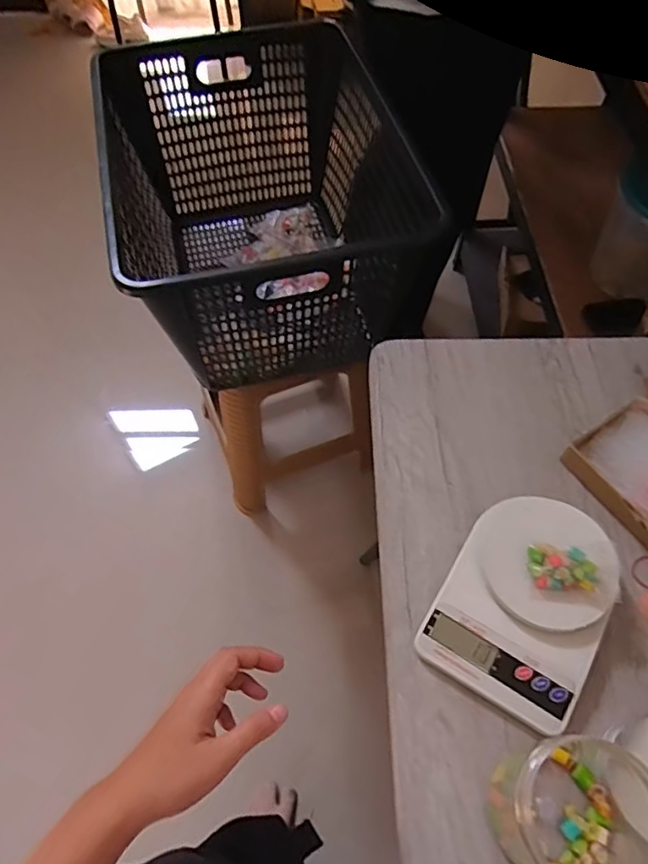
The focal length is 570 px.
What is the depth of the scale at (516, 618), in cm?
49.0
